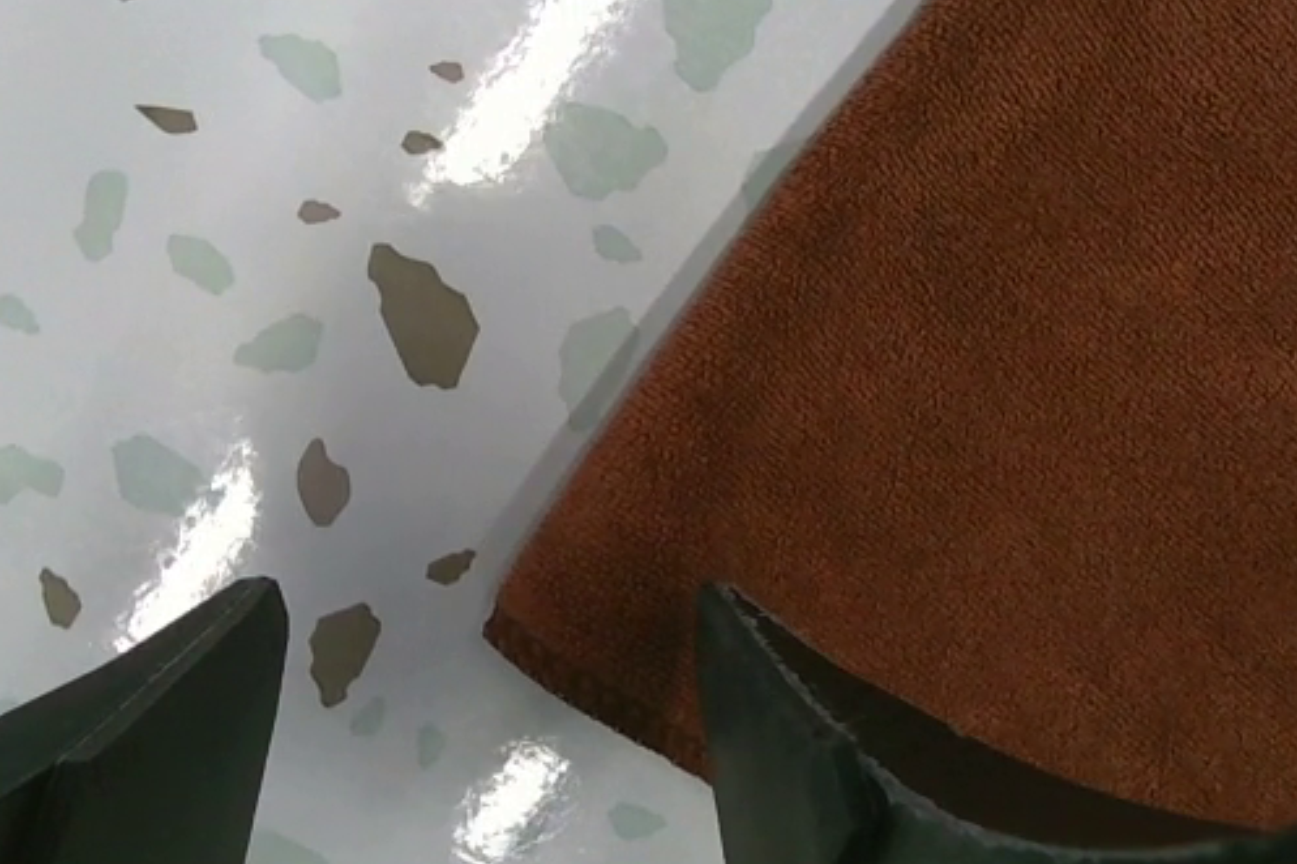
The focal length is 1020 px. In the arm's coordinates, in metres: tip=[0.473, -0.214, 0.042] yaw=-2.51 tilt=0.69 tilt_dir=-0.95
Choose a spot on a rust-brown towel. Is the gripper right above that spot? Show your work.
Rust-brown towel: pixel (1003, 408)
Where the gripper would land: (489, 554)
Error right in the image: about 0.086 m
Error up in the image: about 0.025 m
Image right, in the arm's axes = (cos(yaw), sin(yaw)) = (cos(-2.51), sin(-2.51)) = (-0.807, -0.590)
Image up, in the arm's axes = (-sin(yaw), cos(yaw)) = (0.590, -0.807)
Move = error right * image right + error up * image up = 0.086 * (-0.807, -0.590) + 0.025 * (0.590, -0.807) = (-0.055, -0.071) m
Target = tip + move = (0.473, -0.214) + (-0.055, -0.071) = (0.418, -0.285) m
Length of the move = sqrt((-0.055)^2 + (-0.071)^2) = 0.090 m
Lined up (within 0.02 m)? 0.090 >= 0.02, so no
